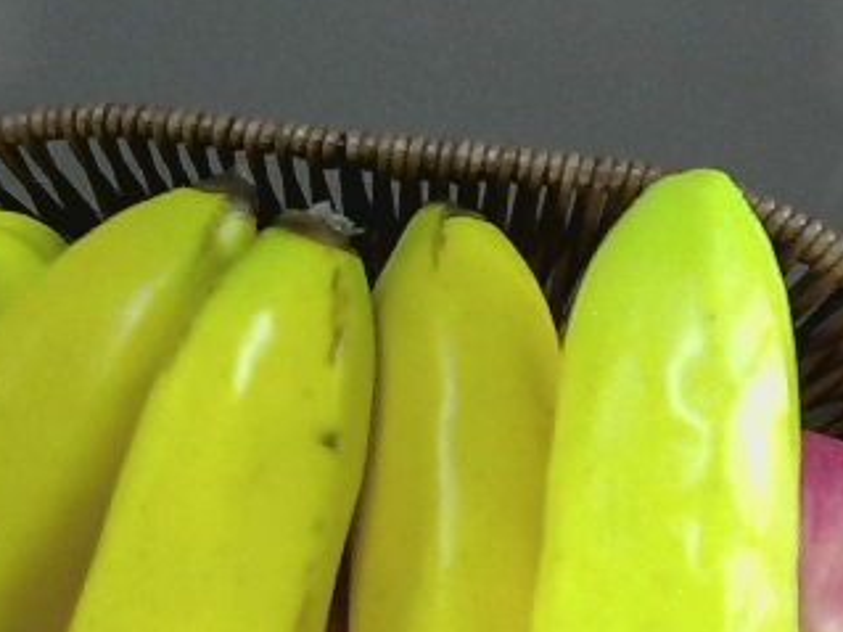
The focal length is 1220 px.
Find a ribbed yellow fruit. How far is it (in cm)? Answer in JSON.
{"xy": [225, 416], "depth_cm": 18.3}
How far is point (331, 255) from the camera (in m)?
0.20
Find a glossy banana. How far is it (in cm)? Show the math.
Position in the image: (656, 609)
Edges: (537, 584), (794, 579)
Apparent size = √((794 - 537)² + (584 - 579)²) = 257 px
True size ≈ 3.7 cm
Distance = focal length · true size / apparent size = 1220 · 3.7 / 257 = 17.6 cm
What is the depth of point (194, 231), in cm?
20.9
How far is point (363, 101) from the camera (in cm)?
28.6
